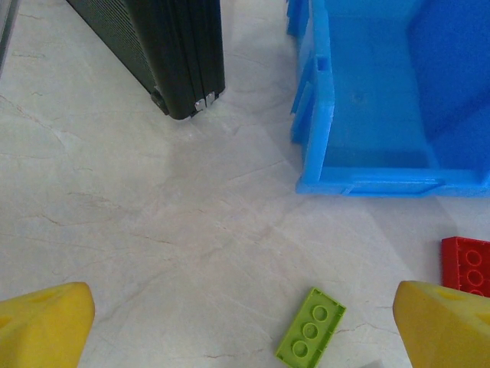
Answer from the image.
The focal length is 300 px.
what sideways move puts the gripper in line with the lime brick at x=310, y=338? Use mm.
Answer:
56 to the right
Distance the end effector must still advance to draw level with the lime brick at x=310, y=338? Use mm.
Answer:
95
How much do I need to move up or down, in my own frame, to center the gripper on the lime brick at x=310, y=338? Use mm.
Answer:
146 down
